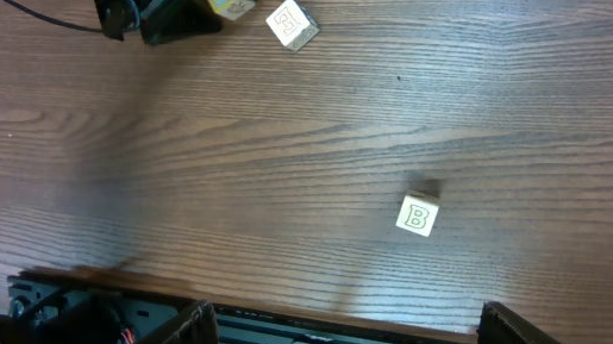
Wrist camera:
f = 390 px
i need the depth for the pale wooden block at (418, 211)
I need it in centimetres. Roughly 33.1 centimetres from the viewpoint.
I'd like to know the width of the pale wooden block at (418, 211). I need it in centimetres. Close to 3.0 centimetres.
